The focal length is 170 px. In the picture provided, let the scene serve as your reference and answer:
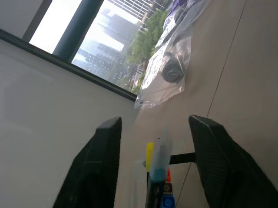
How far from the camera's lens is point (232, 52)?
0.247m

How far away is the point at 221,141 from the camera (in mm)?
71

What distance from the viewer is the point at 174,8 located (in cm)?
49.1

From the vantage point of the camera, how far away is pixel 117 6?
40.59 inches

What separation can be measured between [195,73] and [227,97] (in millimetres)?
119

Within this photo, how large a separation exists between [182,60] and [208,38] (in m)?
0.070

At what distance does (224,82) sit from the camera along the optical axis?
0.233m

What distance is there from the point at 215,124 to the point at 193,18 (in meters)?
0.385

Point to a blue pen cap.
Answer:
(167,202)

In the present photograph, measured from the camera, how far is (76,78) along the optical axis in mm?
639

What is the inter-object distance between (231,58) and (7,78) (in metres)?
0.612

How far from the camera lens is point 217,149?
0.069m

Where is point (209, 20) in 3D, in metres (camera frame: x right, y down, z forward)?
(0.153, -0.186, 0.372)

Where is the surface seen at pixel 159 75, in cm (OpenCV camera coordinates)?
(4.6, -6.7, 39.4)

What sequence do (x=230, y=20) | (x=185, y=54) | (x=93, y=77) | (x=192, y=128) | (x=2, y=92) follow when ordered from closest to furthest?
(x=192, y=128)
(x=230, y=20)
(x=185, y=54)
(x=2, y=92)
(x=93, y=77)

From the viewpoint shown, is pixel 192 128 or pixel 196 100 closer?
pixel 192 128

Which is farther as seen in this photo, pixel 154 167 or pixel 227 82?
pixel 227 82

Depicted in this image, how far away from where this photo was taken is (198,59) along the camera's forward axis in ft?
1.096
